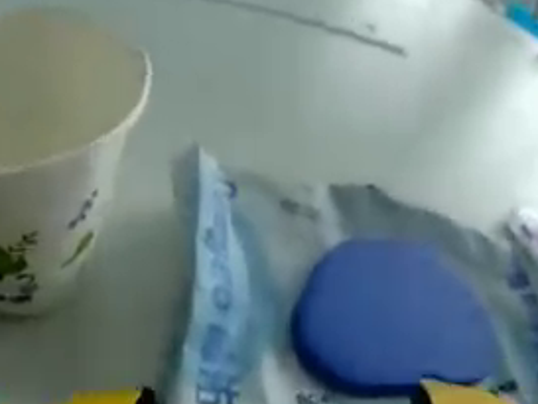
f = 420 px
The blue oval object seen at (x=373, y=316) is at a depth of 159 mm.
